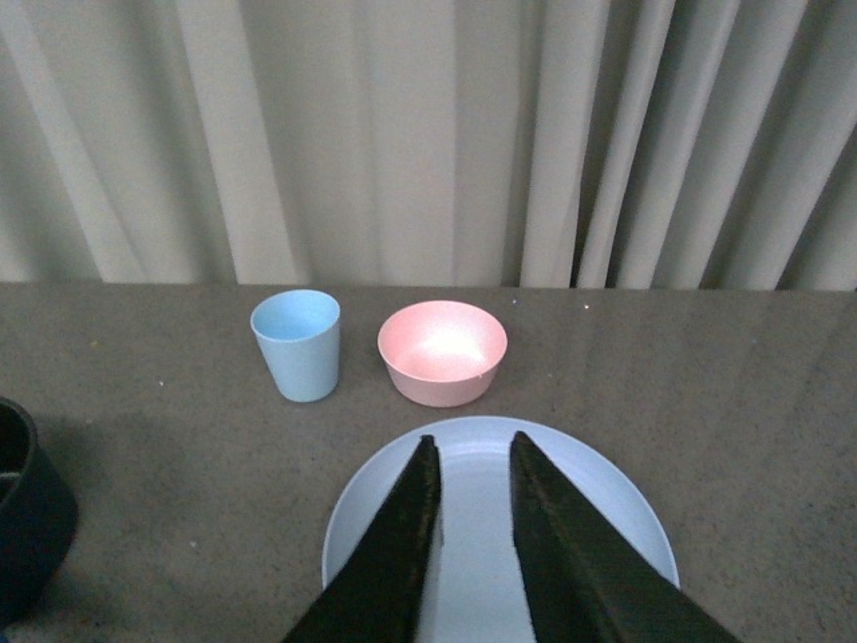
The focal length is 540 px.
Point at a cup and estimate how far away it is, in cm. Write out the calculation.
Position in the image: (296, 322)
Edges: (295, 290), (295, 401)
Size in pixels = 401 - 290 = 111 px
Real size ≈ 10.1 cm
Distance from the camera = focal length × real size / size in pixels = 540 × 10.1 / 111 = 49.1 cm
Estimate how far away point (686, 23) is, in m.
0.481
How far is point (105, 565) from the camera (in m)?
0.362
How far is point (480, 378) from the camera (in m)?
0.458
